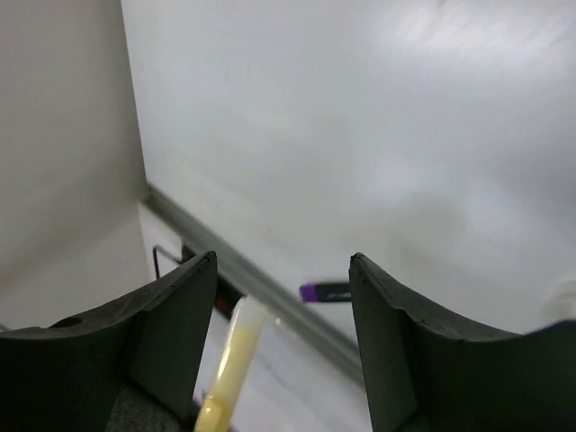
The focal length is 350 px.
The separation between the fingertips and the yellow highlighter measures 7.4 in.
